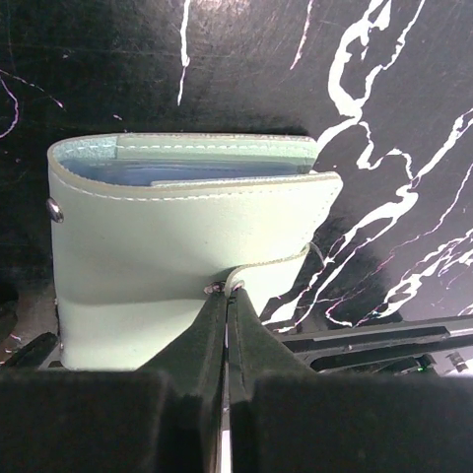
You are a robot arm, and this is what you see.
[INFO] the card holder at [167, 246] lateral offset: left: 1.6 centimetres
